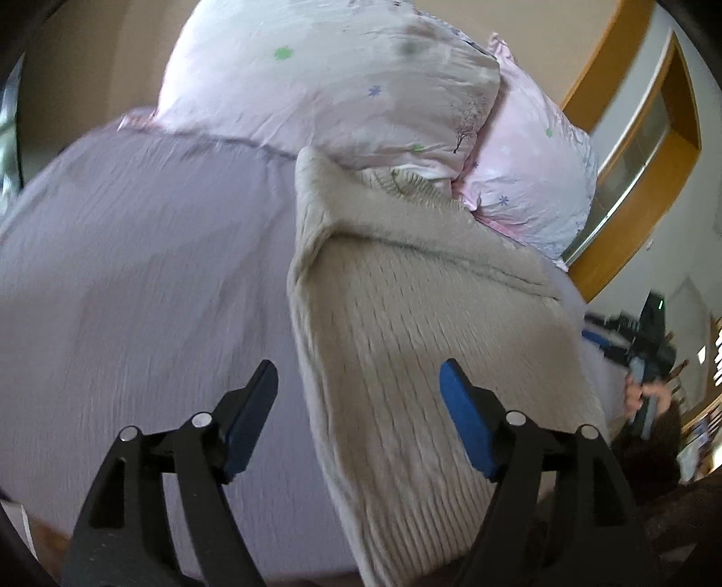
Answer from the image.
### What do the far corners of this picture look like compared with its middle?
The corners are dark, while the middle is brighter.

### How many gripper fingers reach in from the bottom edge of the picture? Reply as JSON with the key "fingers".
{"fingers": 2}

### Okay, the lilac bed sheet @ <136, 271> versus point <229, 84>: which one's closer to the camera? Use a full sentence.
Between the lilac bed sheet @ <136, 271> and point <229, 84>, the one closer to the camera is the lilac bed sheet @ <136, 271>.

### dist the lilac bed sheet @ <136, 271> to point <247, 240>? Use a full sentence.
The straight-line distance between the lilac bed sheet @ <136, 271> and point <247, 240> is 9.4 centimeters.

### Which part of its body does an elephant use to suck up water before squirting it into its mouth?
An elephant uses its trunk.

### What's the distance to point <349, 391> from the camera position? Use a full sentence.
Point <349, 391> appears at a camera distance of 15.8 centimeters.

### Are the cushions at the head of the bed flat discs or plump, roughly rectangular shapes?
They are plump and roughly rectangular with rounded edges.

